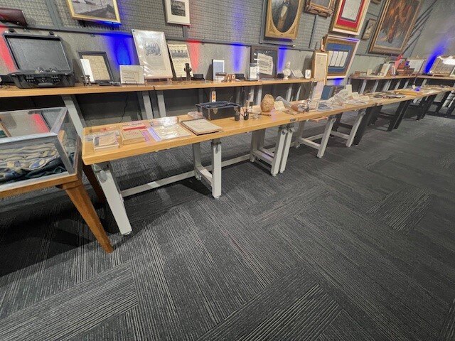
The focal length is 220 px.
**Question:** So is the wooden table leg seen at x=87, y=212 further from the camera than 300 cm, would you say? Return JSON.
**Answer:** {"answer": false}

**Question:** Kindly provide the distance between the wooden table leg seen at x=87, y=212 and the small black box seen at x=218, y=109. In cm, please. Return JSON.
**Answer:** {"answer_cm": 134.3}

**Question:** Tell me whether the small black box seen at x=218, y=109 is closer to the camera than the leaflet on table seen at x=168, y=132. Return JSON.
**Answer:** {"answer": false}

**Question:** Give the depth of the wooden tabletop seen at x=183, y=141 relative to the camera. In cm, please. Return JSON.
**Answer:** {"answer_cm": 162.9}

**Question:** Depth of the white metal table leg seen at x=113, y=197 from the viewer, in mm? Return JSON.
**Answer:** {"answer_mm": 1621}

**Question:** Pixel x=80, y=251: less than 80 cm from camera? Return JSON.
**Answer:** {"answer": false}

